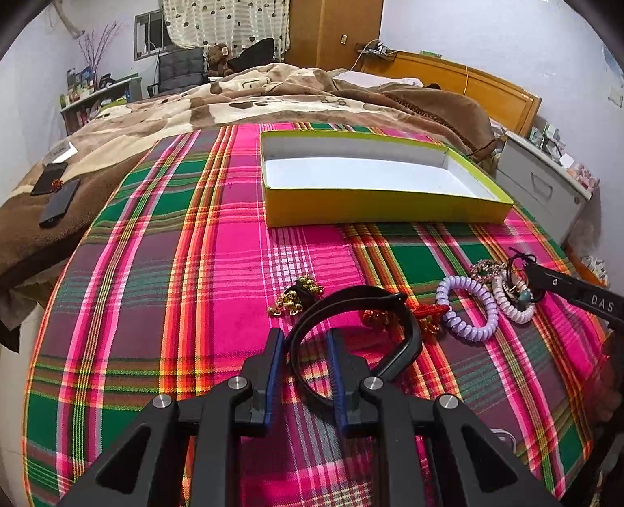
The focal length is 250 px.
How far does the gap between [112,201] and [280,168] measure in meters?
0.199

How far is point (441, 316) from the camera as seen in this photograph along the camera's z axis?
131mm

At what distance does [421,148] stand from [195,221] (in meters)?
0.315

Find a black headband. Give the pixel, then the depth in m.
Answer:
[351, 303], 0.118 m

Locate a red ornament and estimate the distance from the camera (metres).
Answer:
(430, 315), 0.129 metres

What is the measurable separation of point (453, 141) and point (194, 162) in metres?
0.805

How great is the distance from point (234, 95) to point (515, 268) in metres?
1.126

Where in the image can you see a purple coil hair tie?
(469,307)

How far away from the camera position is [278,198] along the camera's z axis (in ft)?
0.566

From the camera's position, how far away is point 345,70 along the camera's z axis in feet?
5.196

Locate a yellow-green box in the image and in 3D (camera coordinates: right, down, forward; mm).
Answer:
(387, 210), at (63, -36, 198)

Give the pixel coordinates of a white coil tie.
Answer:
(513,307)

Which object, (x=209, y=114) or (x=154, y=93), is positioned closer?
(x=209, y=114)

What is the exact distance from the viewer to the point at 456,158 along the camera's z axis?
0.311 metres

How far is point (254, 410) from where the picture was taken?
0.213 ft

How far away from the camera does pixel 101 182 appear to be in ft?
1.190

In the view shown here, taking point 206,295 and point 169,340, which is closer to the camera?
point 169,340

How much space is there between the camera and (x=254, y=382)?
7.7 cm

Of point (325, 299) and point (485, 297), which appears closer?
point (325, 299)

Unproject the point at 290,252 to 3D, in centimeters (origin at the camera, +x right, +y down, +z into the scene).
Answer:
(-1.5, -0.1, 17.4)

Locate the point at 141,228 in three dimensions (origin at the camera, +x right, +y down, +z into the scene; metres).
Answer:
(-0.148, -0.025, 0.181)

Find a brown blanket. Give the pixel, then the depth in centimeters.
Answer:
(270, 96), 90.7 centimeters

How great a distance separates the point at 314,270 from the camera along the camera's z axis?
165 millimetres
